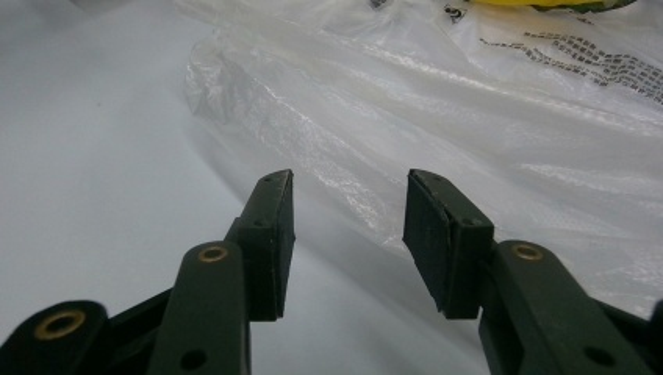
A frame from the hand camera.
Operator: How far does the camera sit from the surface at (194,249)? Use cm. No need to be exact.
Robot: The surface at (194,249) sits 7 cm from the camera.
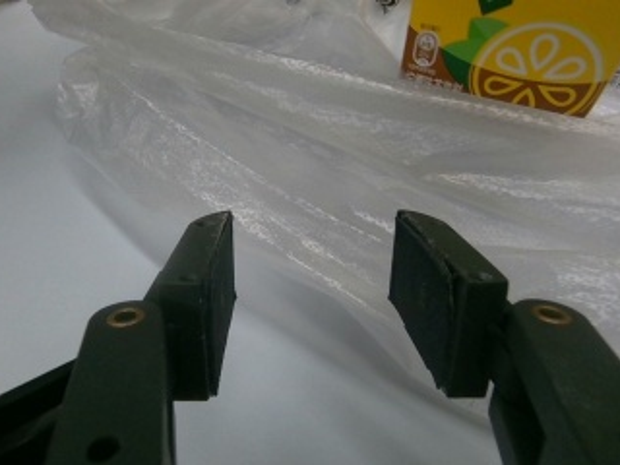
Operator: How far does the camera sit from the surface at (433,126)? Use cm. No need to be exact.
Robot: The surface at (433,126) sits 17 cm from the camera.
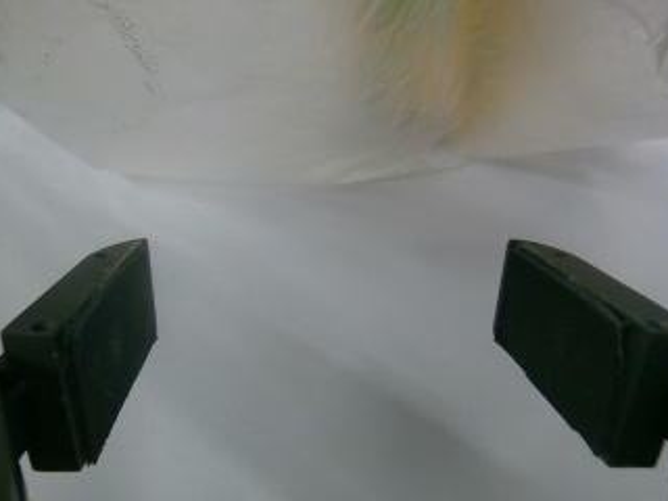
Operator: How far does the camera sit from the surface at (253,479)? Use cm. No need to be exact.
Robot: The surface at (253,479) sits 12 cm from the camera.
